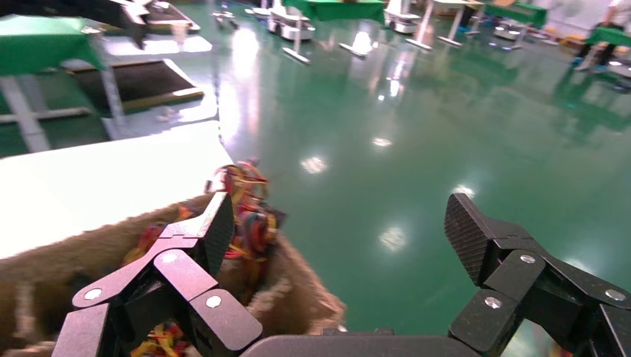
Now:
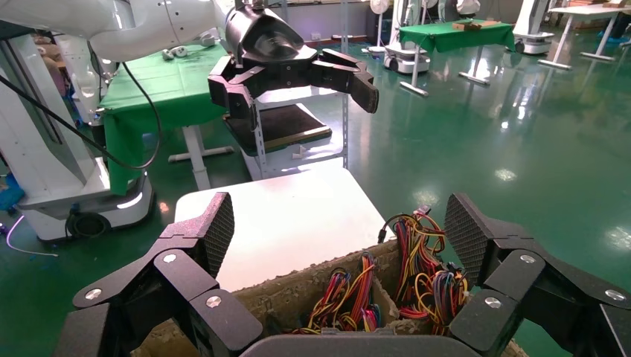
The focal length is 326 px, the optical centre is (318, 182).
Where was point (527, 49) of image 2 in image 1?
[398, 28]
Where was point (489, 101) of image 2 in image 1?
[367, 73]
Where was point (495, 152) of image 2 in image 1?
[367, 120]
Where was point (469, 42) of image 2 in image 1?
[347, 14]
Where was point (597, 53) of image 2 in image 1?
[449, 39]
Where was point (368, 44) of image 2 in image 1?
[253, 5]
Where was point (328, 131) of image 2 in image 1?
[200, 93]
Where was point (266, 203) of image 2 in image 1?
[116, 167]
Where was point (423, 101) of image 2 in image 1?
[305, 69]
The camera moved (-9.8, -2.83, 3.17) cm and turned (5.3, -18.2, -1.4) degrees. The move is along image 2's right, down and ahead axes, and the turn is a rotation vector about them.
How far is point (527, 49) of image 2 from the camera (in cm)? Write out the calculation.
Same point in image 1: (398, 28)
Lens distortion: small
With the camera's turn undone = (398, 28) rotated by (-5.3, 18.2, 1.4) degrees = (519, 48)
Disparity in x = 519 - 527 = -8 px, too small to triangulate
Depth by eye: about 466.1 cm
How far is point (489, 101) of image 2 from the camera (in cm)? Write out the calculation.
Same point in image 1: (367, 73)
Lens distortion: small
With the camera's turn undone = (367, 73) rotated by (-5.3, 18.2, 1.4) degrees = (482, 99)
Disparity in x = 482 - 489 = -7 px, too small to triangulate
Depth by eye: about 327.2 cm
